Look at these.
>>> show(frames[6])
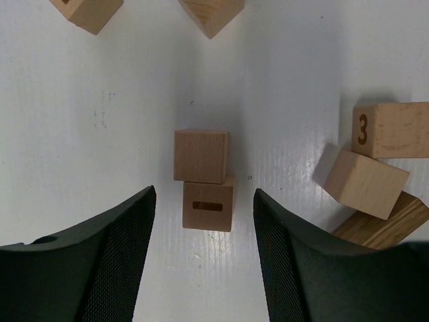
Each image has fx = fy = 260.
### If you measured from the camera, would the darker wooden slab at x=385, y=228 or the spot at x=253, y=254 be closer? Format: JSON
{"estimate": "darker wooden slab at x=385, y=228"}

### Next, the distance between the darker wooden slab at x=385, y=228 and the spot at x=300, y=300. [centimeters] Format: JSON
{"estimate_cm": 11}

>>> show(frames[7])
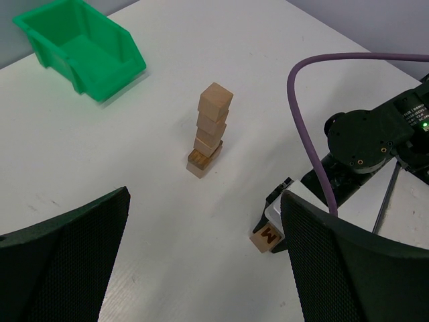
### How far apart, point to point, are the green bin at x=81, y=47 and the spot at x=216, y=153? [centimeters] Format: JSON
{"estimate_cm": 35}

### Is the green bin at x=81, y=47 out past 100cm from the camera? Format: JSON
{"estimate": false}

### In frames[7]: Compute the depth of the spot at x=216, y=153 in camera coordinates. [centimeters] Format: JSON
{"estimate_cm": 43}

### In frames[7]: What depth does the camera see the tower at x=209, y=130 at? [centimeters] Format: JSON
{"estimate_cm": 35}

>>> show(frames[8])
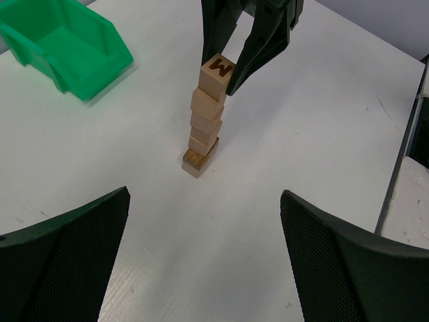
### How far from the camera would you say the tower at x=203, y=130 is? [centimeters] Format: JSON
{"estimate_cm": 33}

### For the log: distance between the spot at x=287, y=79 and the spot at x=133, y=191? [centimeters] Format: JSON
{"estimate_cm": 39}

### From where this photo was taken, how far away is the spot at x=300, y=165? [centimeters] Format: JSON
{"estimate_cm": 46}

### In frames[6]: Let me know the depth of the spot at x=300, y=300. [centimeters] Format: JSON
{"estimate_cm": 7}

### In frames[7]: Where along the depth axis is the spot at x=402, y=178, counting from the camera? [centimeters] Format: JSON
{"estimate_cm": 52}

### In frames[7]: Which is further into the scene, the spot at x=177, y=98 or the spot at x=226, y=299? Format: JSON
{"estimate": "spot at x=177, y=98"}

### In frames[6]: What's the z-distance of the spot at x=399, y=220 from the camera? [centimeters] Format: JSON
{"estimate_cm": 15}

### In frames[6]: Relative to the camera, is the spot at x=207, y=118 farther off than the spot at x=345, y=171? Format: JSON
{"estimate": true}

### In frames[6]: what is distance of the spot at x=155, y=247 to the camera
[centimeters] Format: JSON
{"estimate_cm": 20}

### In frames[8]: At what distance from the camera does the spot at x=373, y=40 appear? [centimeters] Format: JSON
{"estimate_cm": 68}

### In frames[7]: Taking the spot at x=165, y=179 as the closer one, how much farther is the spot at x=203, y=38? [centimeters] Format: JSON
{"estimate_cm": 18}

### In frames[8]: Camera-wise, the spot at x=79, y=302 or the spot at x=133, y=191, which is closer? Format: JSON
{"estimate": "spot at x=79, y=302"}

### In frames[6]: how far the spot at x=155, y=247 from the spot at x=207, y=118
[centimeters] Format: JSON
{"estimate_cm": 10}

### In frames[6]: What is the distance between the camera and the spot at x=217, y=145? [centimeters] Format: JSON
{"estimate_cm": 15}

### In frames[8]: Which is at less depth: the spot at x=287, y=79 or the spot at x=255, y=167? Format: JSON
{"estimate": "spot at x=255, y=167"}

